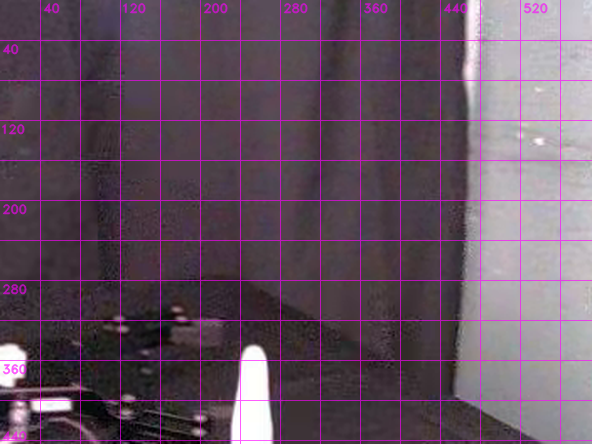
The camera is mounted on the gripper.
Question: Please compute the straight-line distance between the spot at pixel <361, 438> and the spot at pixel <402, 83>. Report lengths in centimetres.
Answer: 50.8

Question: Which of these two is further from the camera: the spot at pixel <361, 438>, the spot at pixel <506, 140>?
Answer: spot at pixel <506, 140>

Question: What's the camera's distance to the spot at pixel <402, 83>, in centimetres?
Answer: 89.4

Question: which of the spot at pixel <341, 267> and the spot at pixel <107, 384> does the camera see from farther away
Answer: spot at pixel <341, 267>

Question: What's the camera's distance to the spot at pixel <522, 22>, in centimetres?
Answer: 84.9

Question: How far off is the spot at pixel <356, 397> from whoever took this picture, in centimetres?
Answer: 59.8

